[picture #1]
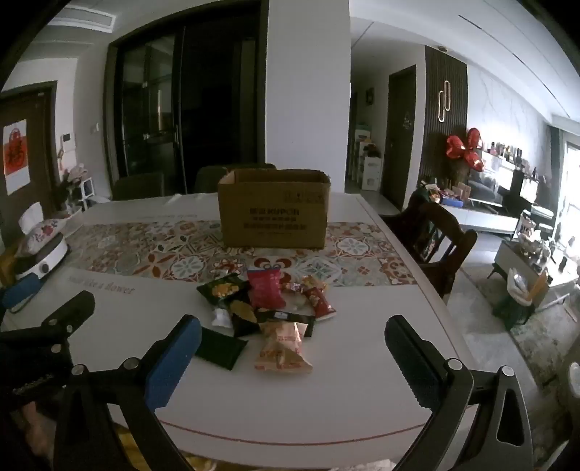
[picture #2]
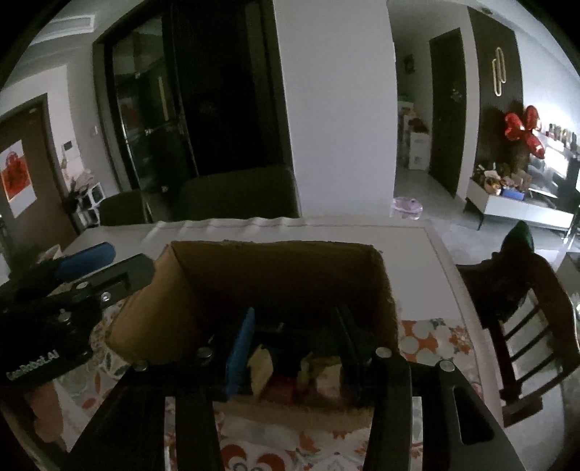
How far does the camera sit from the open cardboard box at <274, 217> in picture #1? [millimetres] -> Close to 457 mm.
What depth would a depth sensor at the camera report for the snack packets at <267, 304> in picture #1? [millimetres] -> The depth is 336 mm.
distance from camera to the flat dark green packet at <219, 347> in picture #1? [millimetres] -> It's about 264 mm away.
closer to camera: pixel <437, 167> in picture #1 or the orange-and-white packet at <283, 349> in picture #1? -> Looks like the orange-and-white packet at <283, 349> in picture #1.
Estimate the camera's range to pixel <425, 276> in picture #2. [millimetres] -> 347 mm.
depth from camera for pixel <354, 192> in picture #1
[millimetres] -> About 3426 mm.
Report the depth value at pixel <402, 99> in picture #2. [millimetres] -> Roughly 2740 mm.
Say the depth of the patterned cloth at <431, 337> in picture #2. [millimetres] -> Its depth is about 256 mm.
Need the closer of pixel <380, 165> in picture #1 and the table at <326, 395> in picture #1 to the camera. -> Should be the table at <326, 395> in picture #1.
